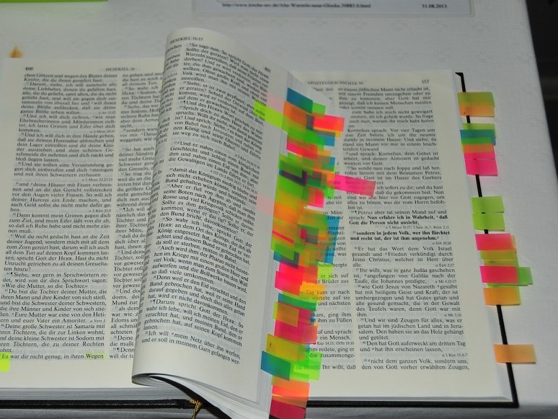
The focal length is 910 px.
Can you tell how far the row of colored tabs @ [300, 244] is from the camera? (in centimeters) Round it. Answer: 50 centimetres.
